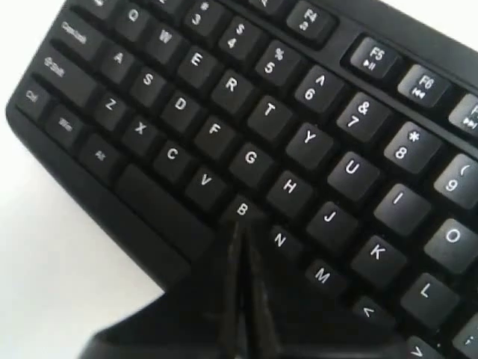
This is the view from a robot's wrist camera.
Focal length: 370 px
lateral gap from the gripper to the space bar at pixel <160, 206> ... left 3.5 cm
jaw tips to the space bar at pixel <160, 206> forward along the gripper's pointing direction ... 4.2 cm
